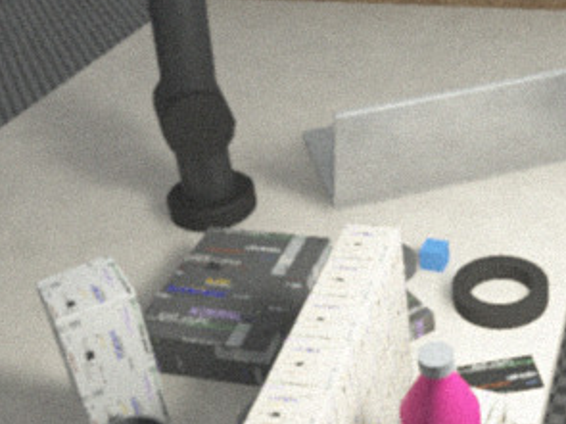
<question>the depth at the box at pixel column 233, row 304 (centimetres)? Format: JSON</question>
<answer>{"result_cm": 104}</answer>
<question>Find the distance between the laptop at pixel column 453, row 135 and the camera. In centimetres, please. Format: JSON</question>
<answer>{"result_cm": 118}</answer>
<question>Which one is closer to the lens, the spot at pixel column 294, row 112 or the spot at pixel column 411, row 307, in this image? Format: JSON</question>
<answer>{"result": "spot at pixel column 411, row 307"}</answer>
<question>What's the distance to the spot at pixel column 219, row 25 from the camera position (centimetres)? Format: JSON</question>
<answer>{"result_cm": 197}</answer>
